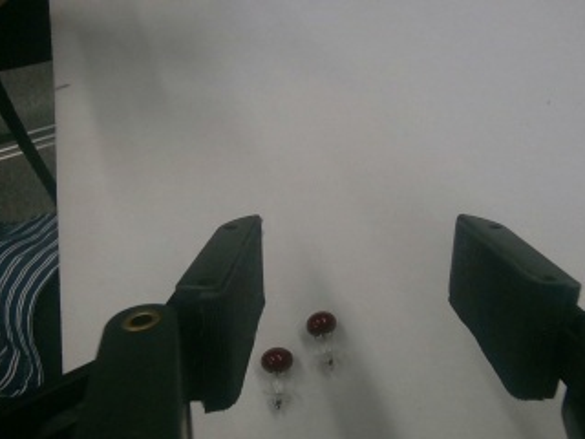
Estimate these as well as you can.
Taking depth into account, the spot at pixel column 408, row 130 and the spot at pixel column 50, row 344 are 0.226 m apart.
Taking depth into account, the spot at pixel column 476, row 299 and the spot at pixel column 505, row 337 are 0.013 m apart.
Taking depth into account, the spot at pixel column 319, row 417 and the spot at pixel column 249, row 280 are 0.078 m apart.
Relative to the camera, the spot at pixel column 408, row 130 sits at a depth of 0.206 m.
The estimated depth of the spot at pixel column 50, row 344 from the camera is 0.225 m.
